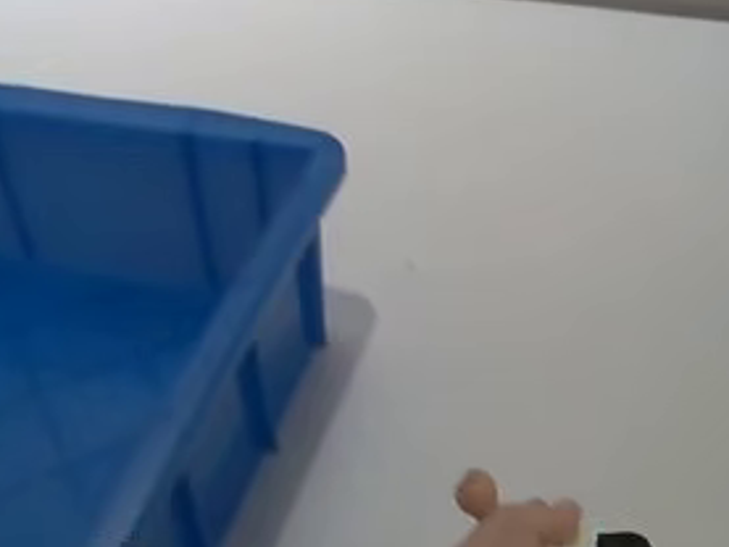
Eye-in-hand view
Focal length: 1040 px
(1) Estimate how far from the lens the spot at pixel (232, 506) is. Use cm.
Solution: 29.5
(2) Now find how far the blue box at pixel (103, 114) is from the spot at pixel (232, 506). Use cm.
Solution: 13.3
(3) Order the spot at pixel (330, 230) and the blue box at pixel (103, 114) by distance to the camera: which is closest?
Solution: blue box at pixel (103, 114)
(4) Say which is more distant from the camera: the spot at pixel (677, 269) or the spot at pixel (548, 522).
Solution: spot at pixel (677, 269)
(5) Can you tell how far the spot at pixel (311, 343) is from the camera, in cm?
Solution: 34.5
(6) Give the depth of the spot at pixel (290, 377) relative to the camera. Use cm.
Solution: 32.9
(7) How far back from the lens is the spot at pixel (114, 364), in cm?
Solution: 34.4
